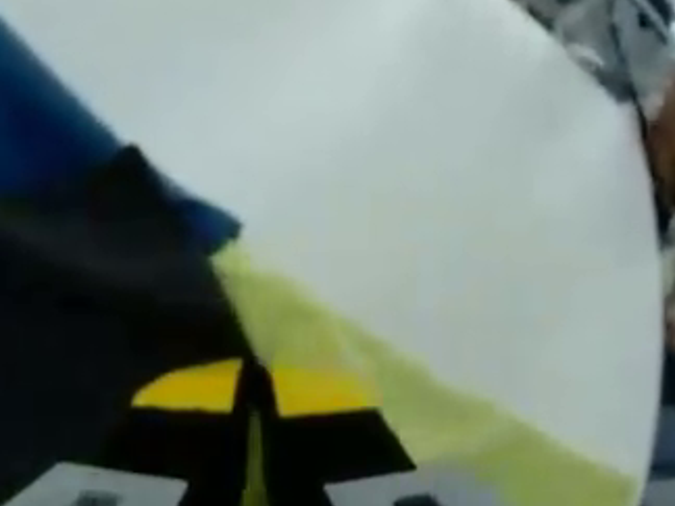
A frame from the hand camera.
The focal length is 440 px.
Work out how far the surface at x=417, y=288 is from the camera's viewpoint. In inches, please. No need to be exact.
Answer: That's 7 in.
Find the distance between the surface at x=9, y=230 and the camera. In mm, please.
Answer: It's roughly 98 mm from the lens.
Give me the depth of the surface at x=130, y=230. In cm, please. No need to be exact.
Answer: That's 11 cm.
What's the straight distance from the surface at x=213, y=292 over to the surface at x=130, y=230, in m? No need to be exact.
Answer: Straight line: 0.03 m.
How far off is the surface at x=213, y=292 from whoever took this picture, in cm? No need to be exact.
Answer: Approximately 12 cm.
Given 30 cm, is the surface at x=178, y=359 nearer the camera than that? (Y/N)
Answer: Y
